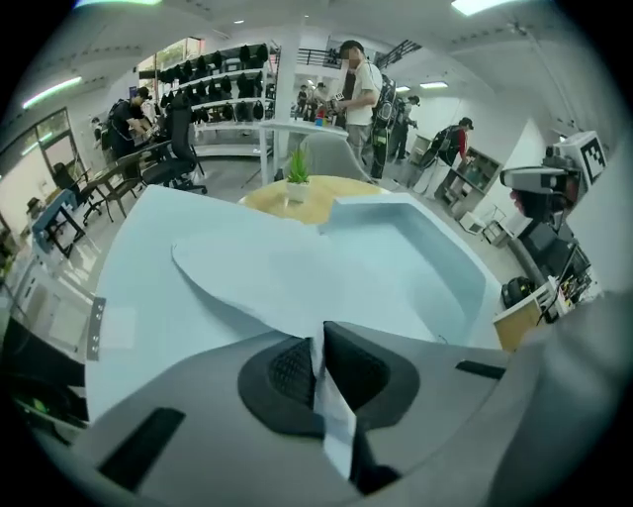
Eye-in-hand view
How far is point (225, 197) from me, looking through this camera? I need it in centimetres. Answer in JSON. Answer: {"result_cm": 152.3}
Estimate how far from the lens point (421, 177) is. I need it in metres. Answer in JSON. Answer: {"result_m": 2.232}
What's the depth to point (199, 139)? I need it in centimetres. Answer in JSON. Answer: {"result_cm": 239.2}
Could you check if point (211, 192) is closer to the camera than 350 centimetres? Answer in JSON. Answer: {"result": true}
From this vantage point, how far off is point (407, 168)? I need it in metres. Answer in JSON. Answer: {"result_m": 2.574}
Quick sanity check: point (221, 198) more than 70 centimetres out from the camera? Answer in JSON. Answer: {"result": true}
